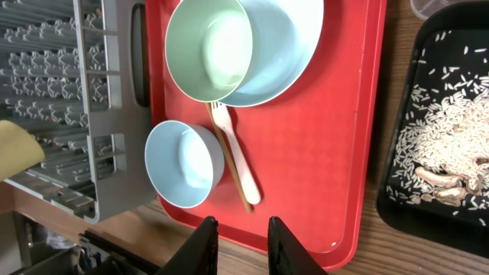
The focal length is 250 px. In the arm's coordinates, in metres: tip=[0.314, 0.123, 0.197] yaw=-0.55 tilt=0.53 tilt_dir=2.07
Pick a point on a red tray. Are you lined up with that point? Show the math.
Red tray: at (302, 133)
Spot straight below the gripper: (326, 140)
Gap right in the picture ≈ -0.027 m
Gap up in the picture ≈ 0.006 m
Picture right, in the arm's axes = (cos(yaw), sin(yaw)) = (cos(-0.55), sin(-0.55)) = (0.853, -0.523)
Picture up, in the arm's axes = (-sin(yaw), cos(yaw)) = (0.523, 0.853)
Move = gap right × picture right + gap up × picture up = -0.027 × (0.853, -0.523) + 0.006 × (0.523, 0.853) = (-0.020, 0.019) m
Target = tip + move = (0.314, 0.123) + (-0.020, 0.019) = (0.294, 0.142) m
Distance to move = √((-0.020)² + 0.019²) = 0.028 m
Lined up (within 0.02 m)? 0.028 ≥ 0.02, so no
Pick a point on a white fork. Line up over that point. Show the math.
White fork: at (221, 117)
Spot straight below the gripper: (326, 140)
Gap right in the picture ≈ -0.132 m
Gap up in the picture ≈ 0.020 m
Picture right, in the arm's axes = (cos(yaw), sin(yaw)) = (cos(-0.55), sin(-0.55)) = (0.853, -0.523)
Picture up, in the arm's axes = (-sin(yaw), cos(yaw)) = (0.523, 0.853)
Move = gap right × picture right + gap up × picture up = -0.132 × (0.853, -0.523) + 0.020 × (0.523, 0.853) = (-0.102, 0.086) m
Target = tip + move = (0.314, 0.123) + (-0.102, 0.086) = (0.212, 0.209) m
Distance to move = √((-0.102)² + 0.086²) = 0.133 m
Lined up before the move (within 0.02 m)? 0.133 ≥ 0.02, so no
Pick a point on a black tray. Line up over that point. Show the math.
Black tray: at (426, 221)
Spot straight below the gripper: (326, 140)
Gap right in the picture ≈ 0.098 m
Gap up in the picture ≈ -0.068 m
Picture right, in the arm's axes = (cos(yaw), sin(yaw)) = (cos(-0.55), sin(-0.55)) = (0.853, -0.523)
Picture up, in the arm's axes = (-sin(yaw), cos(yaw)) = (0.523, 0.853)
Move = gap right × picture right + gap up × picture up = 0.098 × (0.853, -0.523) + (-0.068) × (0.523, 0.853) = (0.048, -0.109) m
Target = tip + move = (0.314, 0.123) + (0.048, -0.109) = (0.362, 0.014) m
Distance to move = √(0.048² + (-0.109)²) = 0.119 m
Lined up before the move (within 0.02 m)? 0.119 ≥ 0.02, so no
